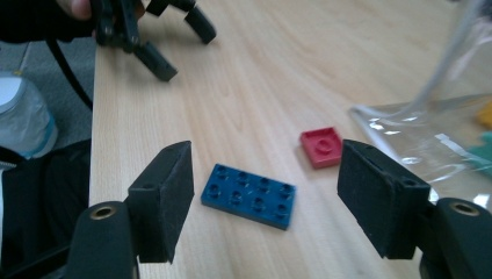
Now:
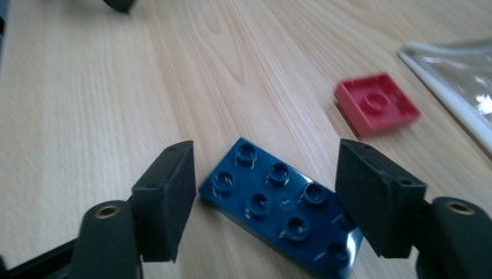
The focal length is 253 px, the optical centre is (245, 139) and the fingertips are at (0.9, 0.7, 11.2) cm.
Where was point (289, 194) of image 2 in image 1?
[251, 188]
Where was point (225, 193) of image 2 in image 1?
[215, 196]
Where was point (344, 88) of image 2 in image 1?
[304, 136]
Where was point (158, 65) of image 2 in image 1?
[187, 118]
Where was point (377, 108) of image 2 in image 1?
[324, 150]
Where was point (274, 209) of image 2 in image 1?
[245, 197]
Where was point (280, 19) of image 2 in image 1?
[270, 85]
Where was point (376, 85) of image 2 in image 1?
[326, 134]
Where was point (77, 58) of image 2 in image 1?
[137, 113]
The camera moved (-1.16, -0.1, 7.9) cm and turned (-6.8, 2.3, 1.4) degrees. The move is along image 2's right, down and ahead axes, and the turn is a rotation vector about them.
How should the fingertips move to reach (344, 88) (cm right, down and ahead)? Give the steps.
Same point in image 1: (304, 136)
Lens distortion: small
Corrected for the turn = (304, 136) rotated by (6.8, -2.3, -1.4) degrees = (293, 105)
Shift in x = 293 - 344 = -51 px
Pixels from centre = 293 - 245 = 48 px
Depth = (focal length * move right - pixels from centre * move ahead) / shift = (253 * (-1.16) - 48 * 7.9) / (-51) = (-293.48 - 379.2) / (-51) = -672.68 / (-51) = 13.2 cm
Right of the camera = (x - centre x) * depth / focal length = (344 - 245) * 13.2 / 253 = 5.2 cm
Down from the camera = (y - centre y) * depth / focal length = (88 - 139) * 13.2 / 253 = -2.7 cm
From the fingertips = (right, down, depth) - fingertips = (5.2, -2.7, 13.2) - (0.9, 0.7, 11.2) = (4.3, -3.4, 2.0) cm
If I closed now, would that point be between the fingertips? no
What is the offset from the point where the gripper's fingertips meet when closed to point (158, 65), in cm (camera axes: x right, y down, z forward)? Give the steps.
Same point in image 1: (187, 118)
Lens distortion: small
Corrected for the turn = (187, 118) rotated by (6.8, -2.3, -1.4) degrees = (174, 89)
Shift in y = 89 - 65 = 24 px
Pixels from centre = 89 - 139 = -50 px
Depth = (focal length * move down - pixels from centre * move ahead) / shift = (253 * (-0.1) - (-50) * 7.9) / 24 = (-25.3 - (-395)) / 24 = 369.7 / 24 = 15.4 cm
Right of the camera = (x - centre x) * depth / focal length = (158 - 245) * 15.4 / 253 = -5.3 cm
Down from the camera = (y - centre y) * depth / focal length = (65 - 139) * 15.4 / 253 = -4.5 cm
From the fingertips = (right, down, depth) - fingertips = (-5.3, -4.5, 15.4) - (0.9, 0.7, 11.2) = (-6.2, -5.2, 4.2) cm
If I closed now, would that point be between the fingertips? no
